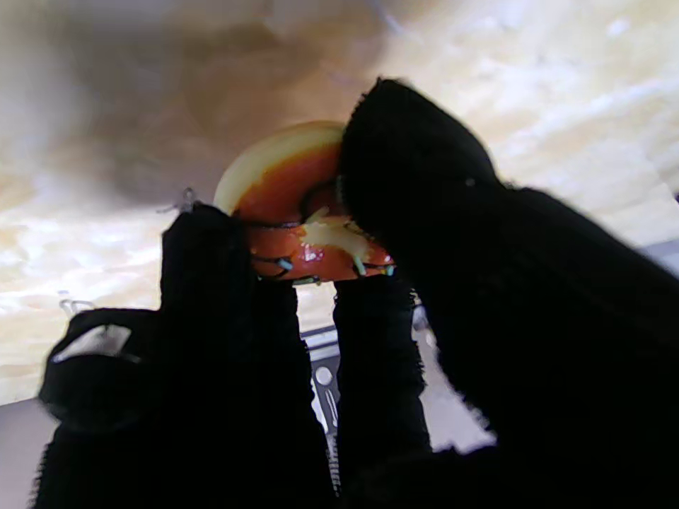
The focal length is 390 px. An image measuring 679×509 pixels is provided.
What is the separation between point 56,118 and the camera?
78mm

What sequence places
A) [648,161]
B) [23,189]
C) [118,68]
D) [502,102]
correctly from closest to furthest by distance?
[118,68], [23,189], [502,102], [648,161]

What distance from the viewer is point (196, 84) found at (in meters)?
0.081

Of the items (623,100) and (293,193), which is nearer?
(293,193)

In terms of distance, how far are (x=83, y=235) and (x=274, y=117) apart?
8.2cm

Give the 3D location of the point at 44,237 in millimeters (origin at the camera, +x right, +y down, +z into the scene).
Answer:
(-98, -5, 119)

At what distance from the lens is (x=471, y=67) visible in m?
0.101

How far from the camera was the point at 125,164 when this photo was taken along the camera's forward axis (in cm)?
9.7

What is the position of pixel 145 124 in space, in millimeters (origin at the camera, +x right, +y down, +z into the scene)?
(-46, -31, 87)

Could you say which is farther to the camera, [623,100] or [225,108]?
[623,100]

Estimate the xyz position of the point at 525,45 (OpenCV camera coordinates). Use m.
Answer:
(0.045, -0.051, 0.099)

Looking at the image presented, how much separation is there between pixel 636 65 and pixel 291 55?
4.15 inches

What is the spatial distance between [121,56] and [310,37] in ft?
0.121

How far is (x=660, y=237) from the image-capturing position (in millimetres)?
456

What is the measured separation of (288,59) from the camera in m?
0.082

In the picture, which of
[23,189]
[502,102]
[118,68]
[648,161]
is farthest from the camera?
[648,161]

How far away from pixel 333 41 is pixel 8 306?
185 mm

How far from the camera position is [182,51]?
73mm

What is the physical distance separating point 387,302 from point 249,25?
88 mm

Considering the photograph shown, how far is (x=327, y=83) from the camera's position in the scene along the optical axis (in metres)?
0.092

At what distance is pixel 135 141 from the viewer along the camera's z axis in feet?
0.299

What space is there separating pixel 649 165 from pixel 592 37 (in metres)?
0.145
